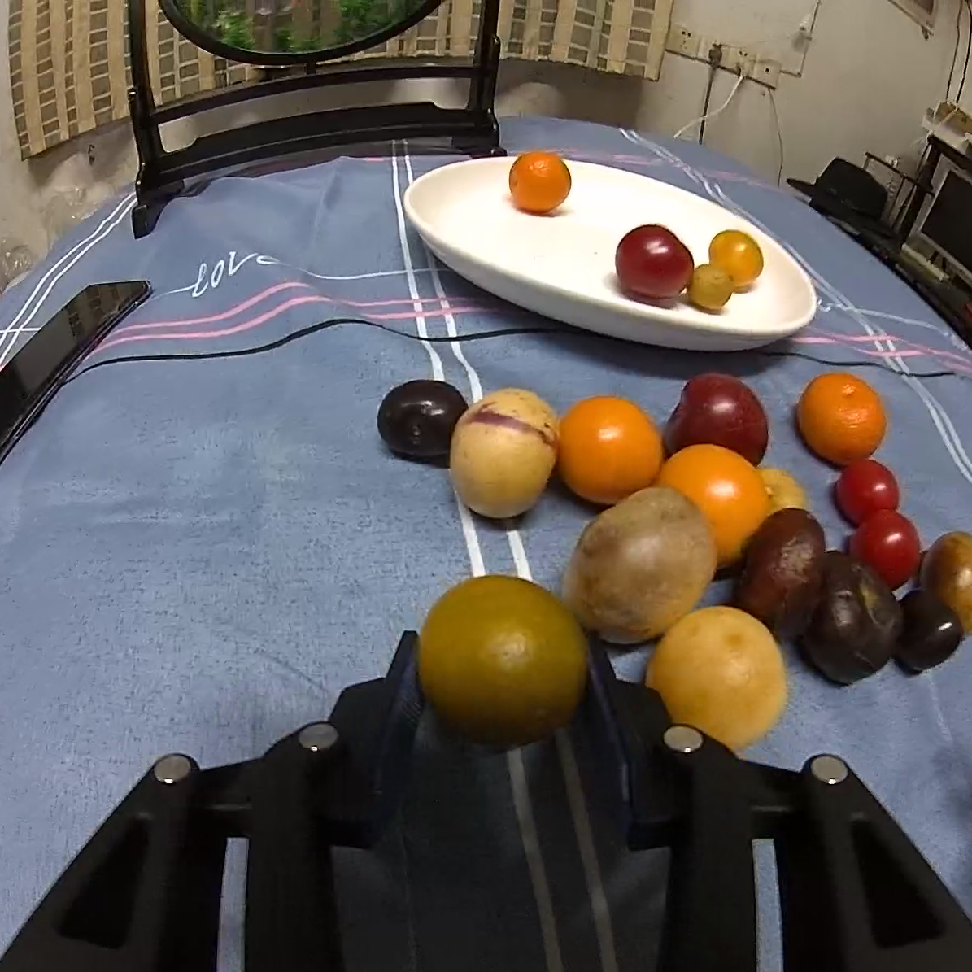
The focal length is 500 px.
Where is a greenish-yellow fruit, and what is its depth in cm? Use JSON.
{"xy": [500, 660], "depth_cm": 9.7}
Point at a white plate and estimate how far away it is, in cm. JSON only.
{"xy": [483, 223], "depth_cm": 28.6}
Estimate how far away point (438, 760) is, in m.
0.116
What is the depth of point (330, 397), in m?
0.187
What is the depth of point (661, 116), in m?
0.870
